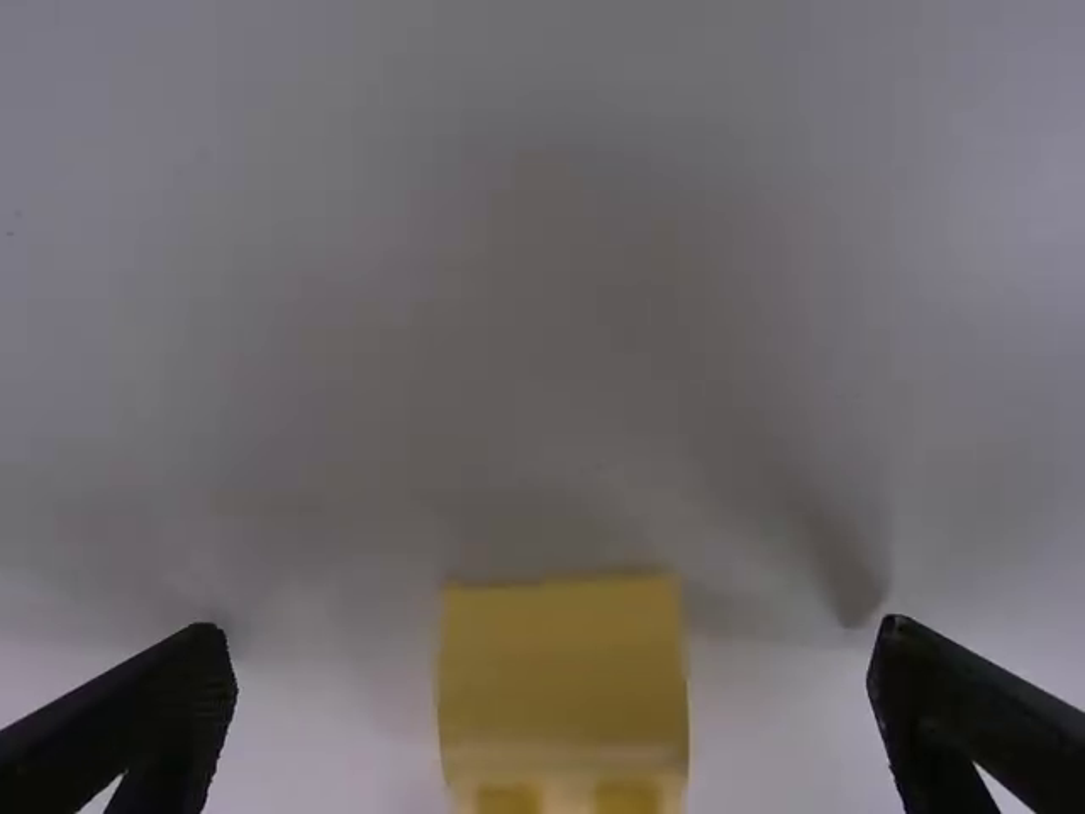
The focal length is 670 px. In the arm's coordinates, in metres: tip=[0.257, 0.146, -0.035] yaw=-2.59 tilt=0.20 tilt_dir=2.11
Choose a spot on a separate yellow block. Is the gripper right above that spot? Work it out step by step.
Separate yellow block: pixel (563, 680)
Going straight down, the gripper lands at: (549, 658)
Error right in the picture: about 0.002 m
Error up in the picture: about 0.003 m
Picture right, in the arm's axes = (cos(yaw), sin(yaw)) = (cos(-2.59), sin(-2.59)) = (-0.852, -0.524)
Picture up, in the arm's axes = (-sin(yaw), cos(yaw)) = (0.524, -0.852)
Move = error right * picture right + error up * picture up = 0.002 * (-0.852, -0.524) + 0.003 * (0.524, -0.852) = (0.000, -0.004) m
New position = tip + move = (0.257, 0.146) + (0.000, -0.004) = (0.257, 0.142) m
Length of the move = sqrt(0.000^2 + (-0.004)^2) = 0.004 m
Lined up (within 0.02 m)? 0.004 < 0.02, so yes
